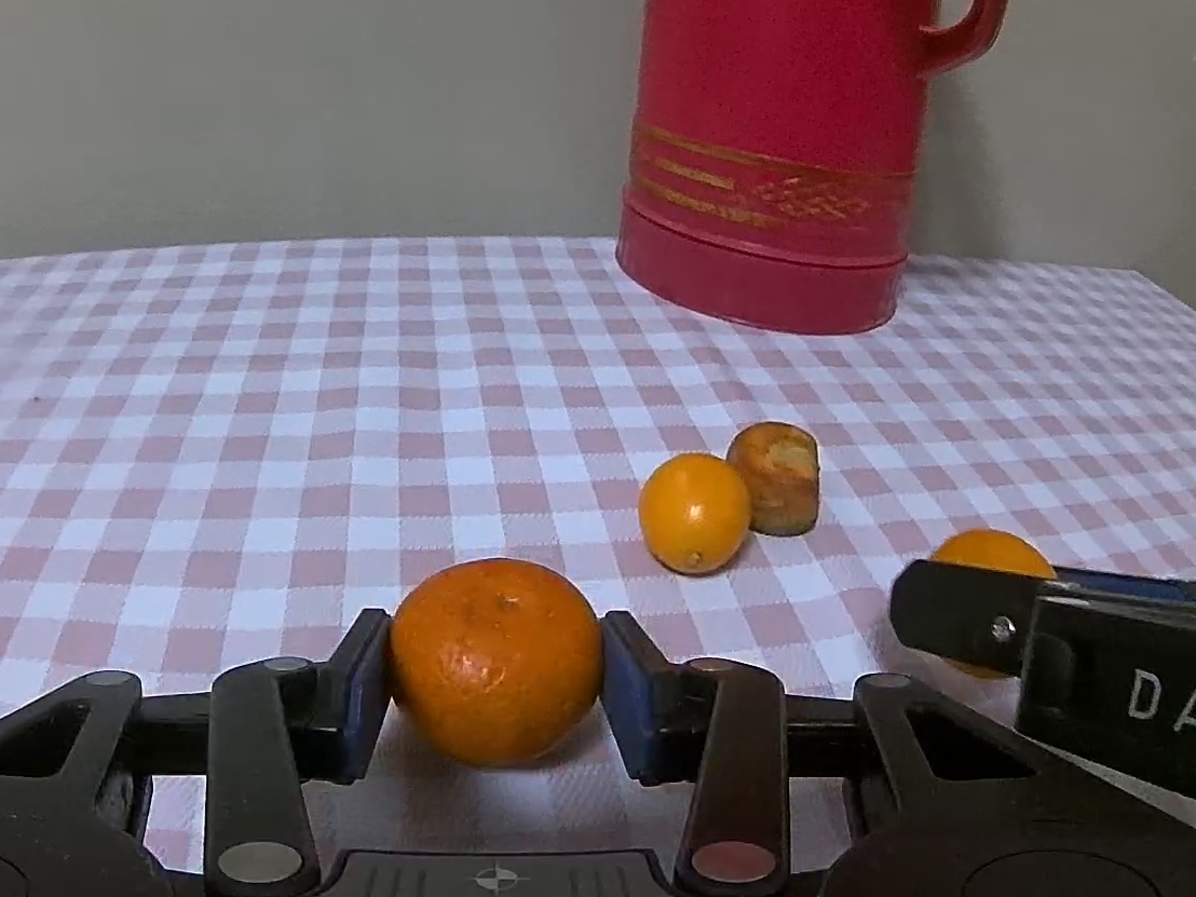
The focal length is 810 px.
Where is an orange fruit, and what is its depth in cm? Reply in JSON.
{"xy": [494, 646], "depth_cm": 13.2}
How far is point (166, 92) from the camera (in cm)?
40.3
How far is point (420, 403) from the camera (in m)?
0.28
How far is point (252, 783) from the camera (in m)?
0.07
